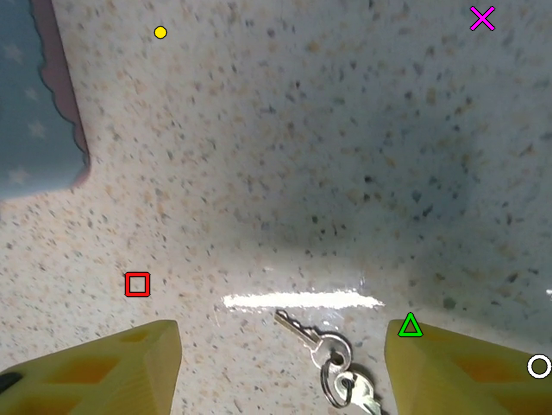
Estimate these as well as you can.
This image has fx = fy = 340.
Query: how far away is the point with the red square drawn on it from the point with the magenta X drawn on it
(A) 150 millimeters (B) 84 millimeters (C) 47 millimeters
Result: (A)
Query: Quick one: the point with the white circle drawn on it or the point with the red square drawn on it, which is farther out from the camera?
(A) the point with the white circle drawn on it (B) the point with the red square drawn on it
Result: (B)
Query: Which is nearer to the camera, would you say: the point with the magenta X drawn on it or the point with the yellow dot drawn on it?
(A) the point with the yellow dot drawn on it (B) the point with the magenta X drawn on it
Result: (B)
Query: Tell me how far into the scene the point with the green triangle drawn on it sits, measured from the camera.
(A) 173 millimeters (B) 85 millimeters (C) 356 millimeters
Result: (B)
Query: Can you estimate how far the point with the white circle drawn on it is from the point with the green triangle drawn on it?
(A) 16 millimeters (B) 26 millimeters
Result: (B)
